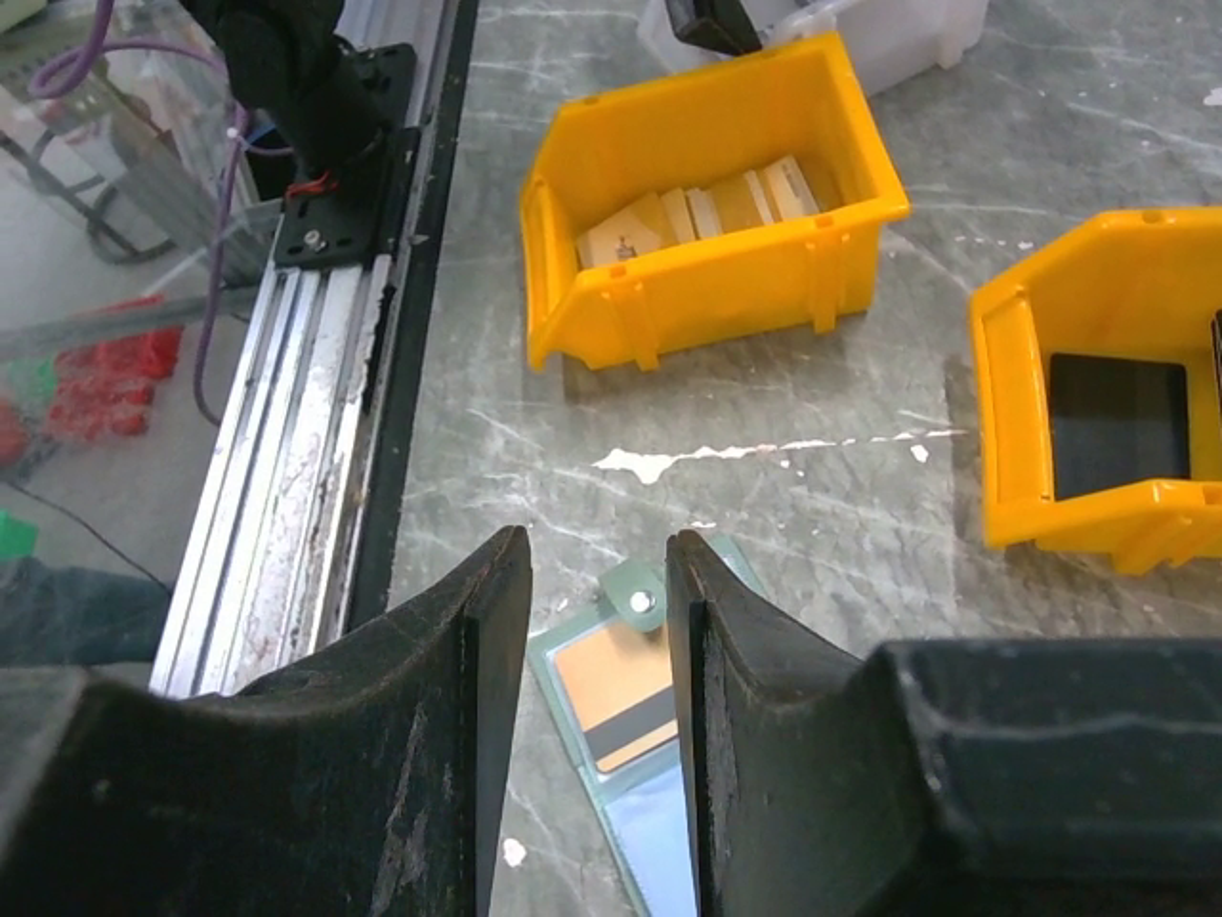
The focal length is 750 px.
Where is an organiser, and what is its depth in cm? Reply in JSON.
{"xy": [697, 128], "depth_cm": 38.5}
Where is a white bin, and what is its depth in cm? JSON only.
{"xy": [898, 39], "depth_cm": 41.2}
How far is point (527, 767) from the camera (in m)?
0.32
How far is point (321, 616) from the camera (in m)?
0.37
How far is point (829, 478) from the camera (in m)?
0.34
